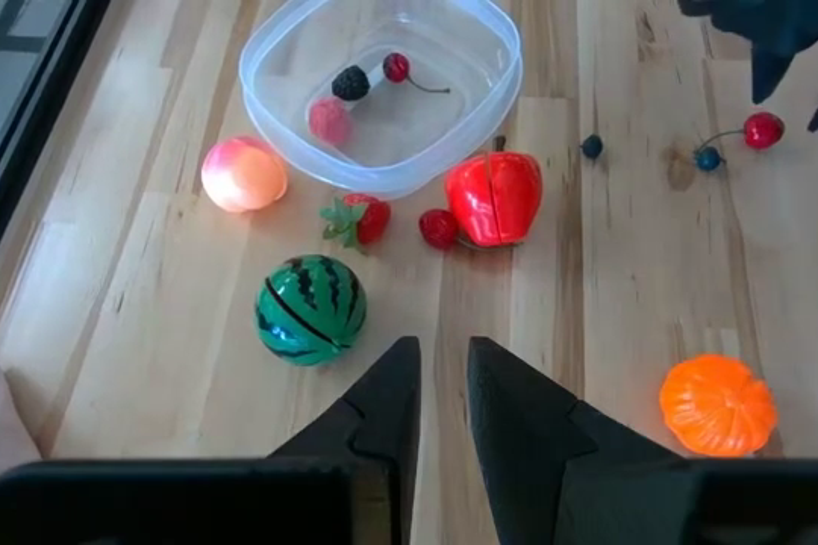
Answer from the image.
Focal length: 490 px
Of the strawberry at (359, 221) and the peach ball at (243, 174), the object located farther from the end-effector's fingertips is the peach ball.
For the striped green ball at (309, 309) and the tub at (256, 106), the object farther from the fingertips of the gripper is the tub.
